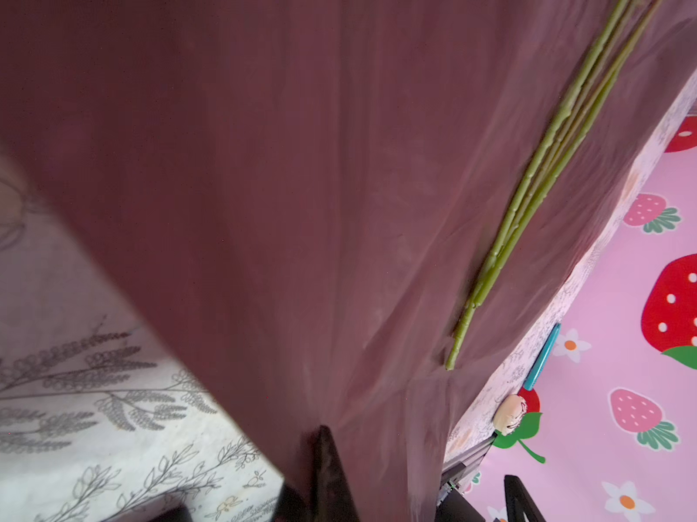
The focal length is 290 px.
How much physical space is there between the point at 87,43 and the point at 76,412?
3.34 inches

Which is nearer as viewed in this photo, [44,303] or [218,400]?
[44,303]

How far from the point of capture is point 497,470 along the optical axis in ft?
2.191

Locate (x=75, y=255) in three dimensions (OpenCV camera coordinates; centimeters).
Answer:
(-6.3, -0.1, 6.0)

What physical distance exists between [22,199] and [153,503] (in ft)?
0.364

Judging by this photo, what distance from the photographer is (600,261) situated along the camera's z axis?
67.4cm

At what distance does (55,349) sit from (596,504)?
832 mm

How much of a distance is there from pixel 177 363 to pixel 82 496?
1.95 inches

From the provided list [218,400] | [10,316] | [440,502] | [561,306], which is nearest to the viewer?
[10,316]

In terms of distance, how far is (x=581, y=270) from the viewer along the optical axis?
1.765ft

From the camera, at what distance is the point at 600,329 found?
2.107ft

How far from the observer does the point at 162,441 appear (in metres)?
0.094

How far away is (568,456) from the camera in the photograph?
24.13 inches

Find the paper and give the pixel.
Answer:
(271,203)

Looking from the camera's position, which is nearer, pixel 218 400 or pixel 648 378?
pixel 218 400

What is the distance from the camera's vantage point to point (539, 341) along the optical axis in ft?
1.832

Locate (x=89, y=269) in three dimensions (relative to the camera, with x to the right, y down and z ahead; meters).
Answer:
(-0.062, 0.002, 0.063)

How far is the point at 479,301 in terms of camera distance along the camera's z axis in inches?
8.23
